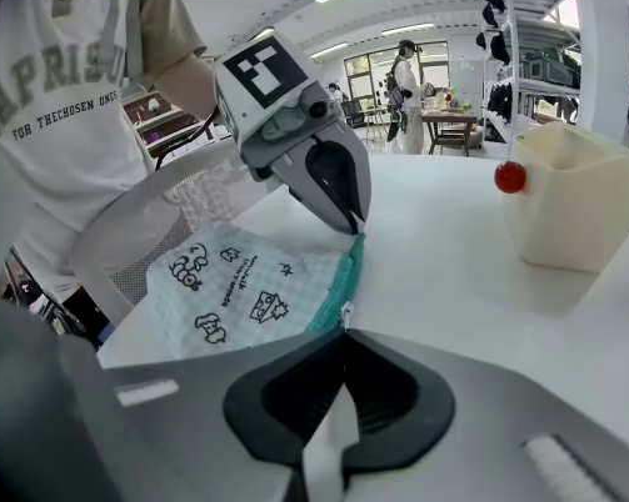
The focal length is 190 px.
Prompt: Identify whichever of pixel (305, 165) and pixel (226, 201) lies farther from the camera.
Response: pixel (226, 201)

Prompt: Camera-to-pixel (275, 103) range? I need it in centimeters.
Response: about 12.3 cm

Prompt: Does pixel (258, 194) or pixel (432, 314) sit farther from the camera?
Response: pixel (258, 194)

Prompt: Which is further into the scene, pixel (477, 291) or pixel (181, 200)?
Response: pixel (181, 200)

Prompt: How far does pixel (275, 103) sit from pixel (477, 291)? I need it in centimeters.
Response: about 21.3 cm

